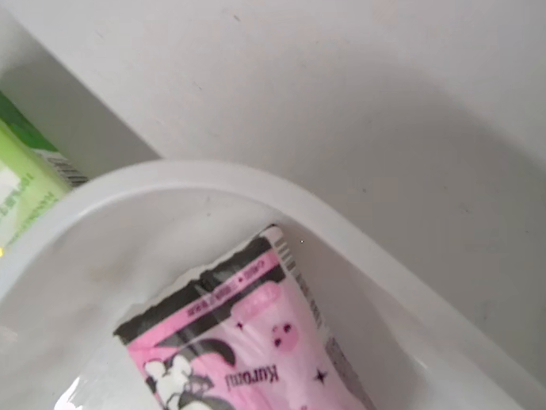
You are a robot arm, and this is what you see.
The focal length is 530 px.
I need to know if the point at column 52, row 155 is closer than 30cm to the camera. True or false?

True

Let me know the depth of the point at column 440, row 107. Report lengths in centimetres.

16.7

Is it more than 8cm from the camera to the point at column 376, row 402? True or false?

True

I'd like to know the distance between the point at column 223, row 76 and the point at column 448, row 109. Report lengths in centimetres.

7.2

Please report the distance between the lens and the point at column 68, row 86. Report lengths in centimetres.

17.3

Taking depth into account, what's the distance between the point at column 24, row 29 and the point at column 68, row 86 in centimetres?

2.3

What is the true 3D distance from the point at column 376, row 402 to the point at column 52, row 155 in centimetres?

12.2

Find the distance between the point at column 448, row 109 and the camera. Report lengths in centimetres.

16.7

